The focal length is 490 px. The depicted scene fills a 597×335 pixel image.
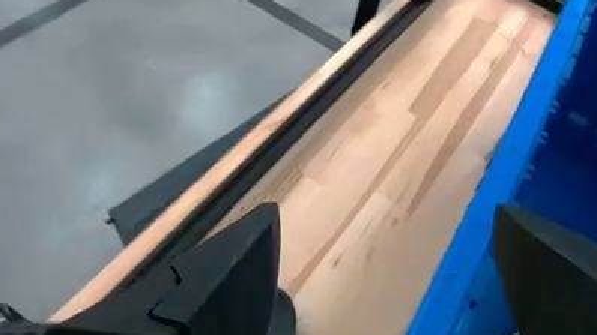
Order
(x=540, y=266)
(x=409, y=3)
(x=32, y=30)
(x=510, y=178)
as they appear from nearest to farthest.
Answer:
(x=540, y=266), (x=510, y=178), (x=409, y=3), (x=32, y=30)

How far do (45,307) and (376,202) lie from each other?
3.661ft

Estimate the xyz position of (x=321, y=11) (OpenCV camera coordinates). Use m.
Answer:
(0.098, -0.660, 2.031)

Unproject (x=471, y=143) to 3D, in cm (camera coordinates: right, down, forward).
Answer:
(19.8, -2.7, 53.9)

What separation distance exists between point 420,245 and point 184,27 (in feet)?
5.433

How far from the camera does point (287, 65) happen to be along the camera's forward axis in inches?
72.24

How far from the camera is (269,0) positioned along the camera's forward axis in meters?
2.038

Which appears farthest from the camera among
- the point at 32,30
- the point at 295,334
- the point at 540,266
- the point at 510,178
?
the point at 32,30

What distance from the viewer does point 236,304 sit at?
0.078 metres

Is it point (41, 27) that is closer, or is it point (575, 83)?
point (575, 83)

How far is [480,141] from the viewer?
0.541m

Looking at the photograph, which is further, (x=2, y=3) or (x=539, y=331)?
(x=2, y=3)

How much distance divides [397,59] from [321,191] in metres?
0.223

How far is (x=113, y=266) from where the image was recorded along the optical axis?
42.5 centimetres

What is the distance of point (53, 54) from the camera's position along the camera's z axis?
176.4 centimetres

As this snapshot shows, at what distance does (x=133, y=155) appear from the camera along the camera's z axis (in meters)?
1.565

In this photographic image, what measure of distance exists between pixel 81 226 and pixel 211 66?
70.8 centimetres

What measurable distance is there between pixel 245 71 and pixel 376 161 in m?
1.363

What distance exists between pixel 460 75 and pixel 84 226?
117.8cm

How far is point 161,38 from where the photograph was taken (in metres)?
1.857

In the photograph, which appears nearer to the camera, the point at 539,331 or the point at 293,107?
the point at 539,331

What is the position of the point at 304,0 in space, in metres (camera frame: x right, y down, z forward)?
(0.028, -0.712, 2.058)

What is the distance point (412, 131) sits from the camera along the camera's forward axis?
54.0 cm
